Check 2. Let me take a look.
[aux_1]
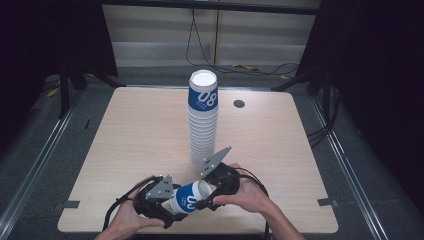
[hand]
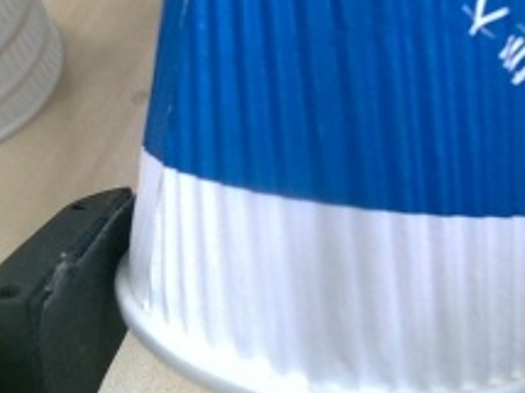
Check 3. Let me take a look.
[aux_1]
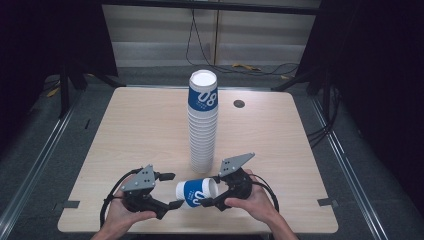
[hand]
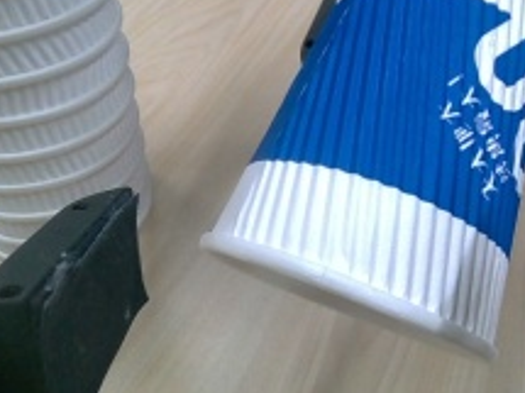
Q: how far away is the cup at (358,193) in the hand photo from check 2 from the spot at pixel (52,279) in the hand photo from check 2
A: ~4.2 cm
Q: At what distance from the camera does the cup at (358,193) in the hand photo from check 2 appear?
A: ~5.6 cm
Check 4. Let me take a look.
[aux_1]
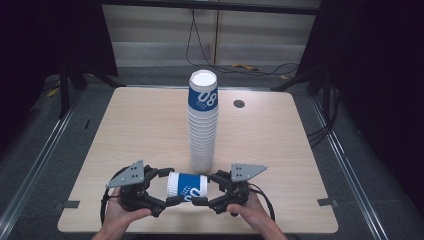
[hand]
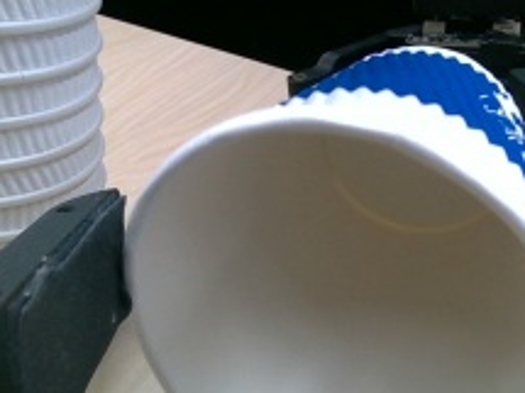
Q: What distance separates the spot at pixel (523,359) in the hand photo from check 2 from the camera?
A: ~6.3 cm
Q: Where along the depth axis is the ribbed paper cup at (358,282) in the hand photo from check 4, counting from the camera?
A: ~10.7 cm
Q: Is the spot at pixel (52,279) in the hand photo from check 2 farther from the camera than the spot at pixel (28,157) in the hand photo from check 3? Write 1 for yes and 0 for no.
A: 0
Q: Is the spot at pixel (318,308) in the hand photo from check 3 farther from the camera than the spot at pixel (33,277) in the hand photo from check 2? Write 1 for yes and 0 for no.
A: 1
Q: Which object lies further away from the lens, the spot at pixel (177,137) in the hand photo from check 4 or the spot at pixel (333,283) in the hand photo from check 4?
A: the spot at pixel (177,137) in the hand photo from check 4
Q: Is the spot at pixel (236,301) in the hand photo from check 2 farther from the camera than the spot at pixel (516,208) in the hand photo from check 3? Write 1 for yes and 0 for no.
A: 0
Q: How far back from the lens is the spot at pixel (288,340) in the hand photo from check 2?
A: ~6.0 cm
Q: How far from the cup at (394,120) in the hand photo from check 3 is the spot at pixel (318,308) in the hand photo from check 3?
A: ~12.5 cm
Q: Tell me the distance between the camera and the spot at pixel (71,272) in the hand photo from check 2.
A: ~7.3 cm
